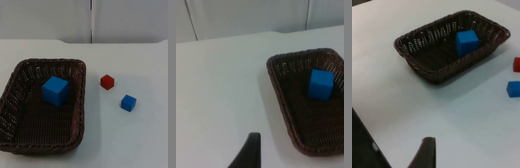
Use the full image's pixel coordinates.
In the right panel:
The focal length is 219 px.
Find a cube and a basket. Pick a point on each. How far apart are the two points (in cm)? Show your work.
Cube: at (466, 42), depth ≈ 59.4 cm
Basket: at (425, 70), depth ≈ 52.6 cm
Offset in the image plane ≈ 13.6 cm
Depth offset = 59.4 − 52.6 = 6.8 cm
Total distance = √(offset in the image plane² + depth offset²) = √(13.6² + 6.8²) = 15.2 cm
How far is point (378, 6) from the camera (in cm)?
90.2
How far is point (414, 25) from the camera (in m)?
0.790
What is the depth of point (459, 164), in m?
0.421
